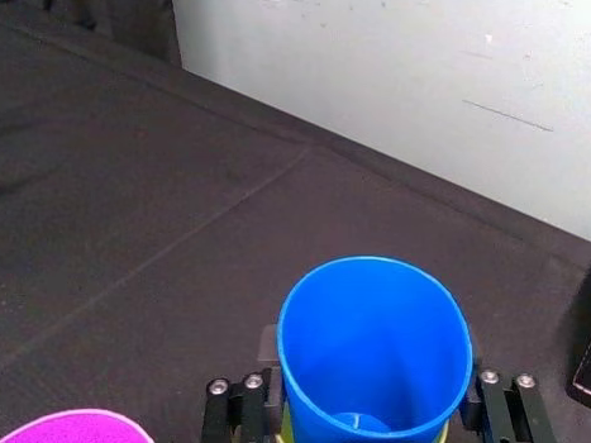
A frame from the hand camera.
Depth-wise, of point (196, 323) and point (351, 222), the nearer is point (196, 323).
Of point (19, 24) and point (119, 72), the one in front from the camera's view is point (119, 72).
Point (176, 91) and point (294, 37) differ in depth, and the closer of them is point (176, 91).
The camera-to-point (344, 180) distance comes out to forty-two centimetres.
